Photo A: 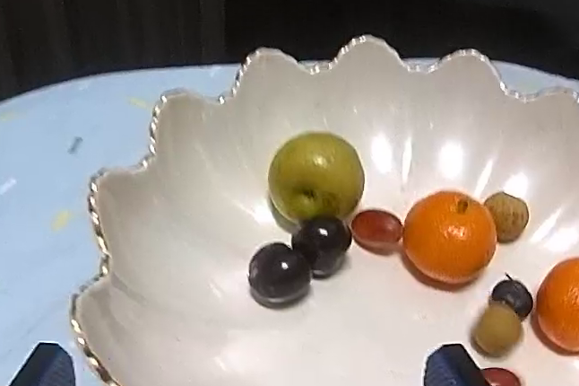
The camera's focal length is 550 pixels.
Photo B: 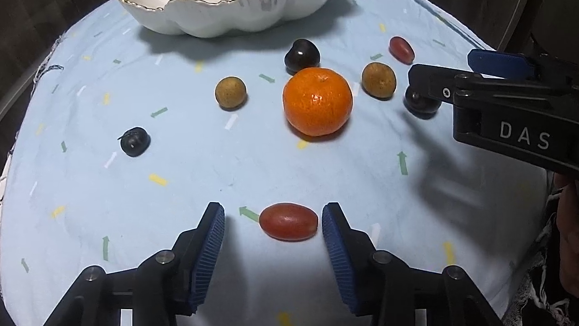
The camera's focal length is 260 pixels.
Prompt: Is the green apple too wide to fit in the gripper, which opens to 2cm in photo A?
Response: Yes.

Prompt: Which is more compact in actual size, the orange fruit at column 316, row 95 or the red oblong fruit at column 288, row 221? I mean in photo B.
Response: red oblong fruit

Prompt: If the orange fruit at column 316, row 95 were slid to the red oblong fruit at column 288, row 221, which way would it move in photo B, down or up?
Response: down

